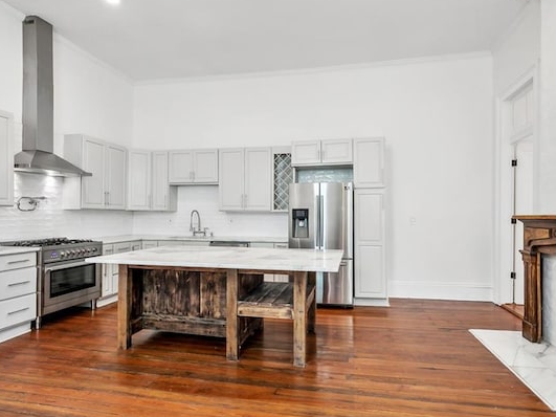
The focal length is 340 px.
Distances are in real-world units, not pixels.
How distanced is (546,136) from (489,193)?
1.66 m

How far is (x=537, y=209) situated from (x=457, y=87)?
7.28 ft

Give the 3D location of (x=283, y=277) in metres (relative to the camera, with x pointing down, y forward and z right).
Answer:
(0.96, 4.75, 0.08)

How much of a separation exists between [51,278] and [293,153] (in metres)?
3.23

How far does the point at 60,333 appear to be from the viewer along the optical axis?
3471mm

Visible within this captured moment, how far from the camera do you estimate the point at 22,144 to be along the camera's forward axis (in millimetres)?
4022

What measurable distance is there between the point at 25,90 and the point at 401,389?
4.90 m

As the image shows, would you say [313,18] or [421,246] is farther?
[421,246]

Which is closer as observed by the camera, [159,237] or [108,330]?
[108,330]

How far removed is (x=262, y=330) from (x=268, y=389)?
1151 millimetres

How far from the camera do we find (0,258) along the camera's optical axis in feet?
10.5

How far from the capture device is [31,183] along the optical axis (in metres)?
4.13

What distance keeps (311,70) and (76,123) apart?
3453 mm

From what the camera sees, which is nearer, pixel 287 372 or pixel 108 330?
pixel 287 372

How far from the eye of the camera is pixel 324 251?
332cm

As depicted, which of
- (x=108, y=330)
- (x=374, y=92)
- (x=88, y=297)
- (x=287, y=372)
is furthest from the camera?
(x=374, y=92)

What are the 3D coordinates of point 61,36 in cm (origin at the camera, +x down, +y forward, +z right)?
(-221, 443, -277)

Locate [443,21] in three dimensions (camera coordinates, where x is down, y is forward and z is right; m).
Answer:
(-2.19, 3.88, 1.94)

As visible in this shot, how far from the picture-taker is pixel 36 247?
357cm

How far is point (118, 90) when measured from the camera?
5526 millimetres

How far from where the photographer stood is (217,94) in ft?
18.5

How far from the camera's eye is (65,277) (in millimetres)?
3906

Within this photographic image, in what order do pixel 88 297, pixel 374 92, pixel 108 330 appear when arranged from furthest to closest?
pixel 374 92, pixel 88 297, pixel 108 330
